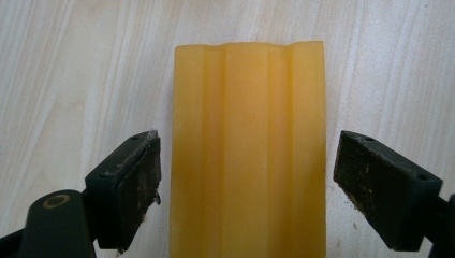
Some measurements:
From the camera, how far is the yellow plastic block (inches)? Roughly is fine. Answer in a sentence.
The distance between the lens and the yellow plastic block is 4 inches.
